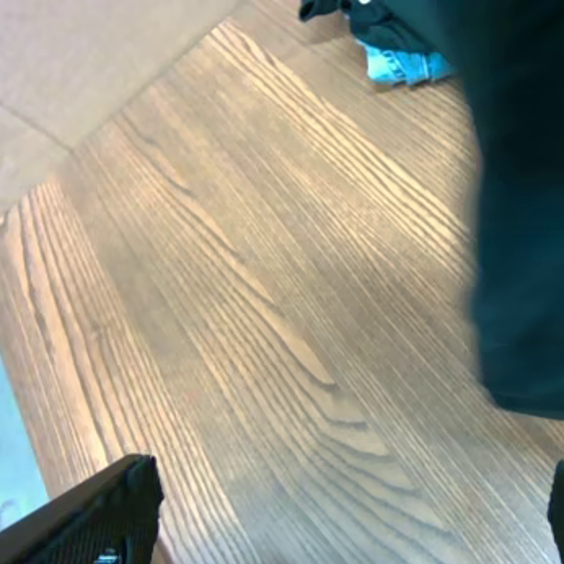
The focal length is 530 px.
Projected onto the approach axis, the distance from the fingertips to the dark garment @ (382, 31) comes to 44.1 centimetres.
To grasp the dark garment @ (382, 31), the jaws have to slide right.
